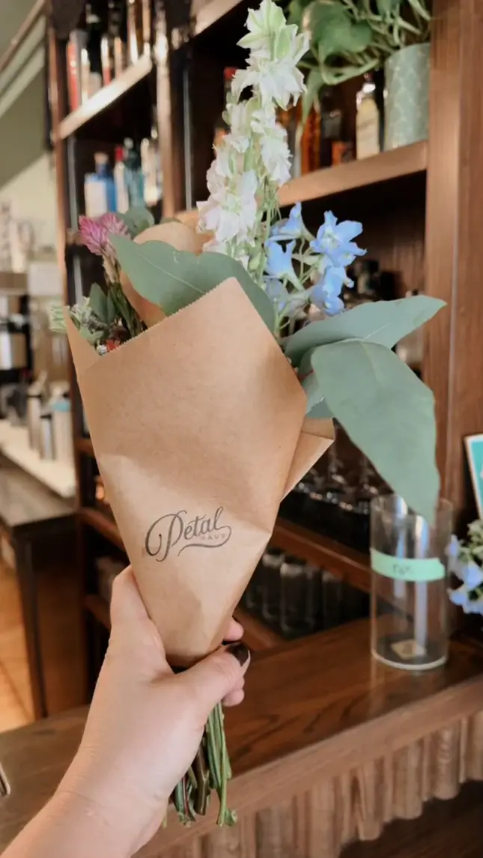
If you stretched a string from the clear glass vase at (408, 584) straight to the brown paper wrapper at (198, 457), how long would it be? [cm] Approximately 52 centimetres.
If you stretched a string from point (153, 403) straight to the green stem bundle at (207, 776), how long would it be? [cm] Approximately 35 centimetres.
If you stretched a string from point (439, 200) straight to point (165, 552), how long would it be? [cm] Approximately 55 centimetres.
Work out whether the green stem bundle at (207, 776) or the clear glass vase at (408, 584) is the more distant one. The clear glass vase is more distant.
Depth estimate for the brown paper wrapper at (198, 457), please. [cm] 78 centimetres or so.
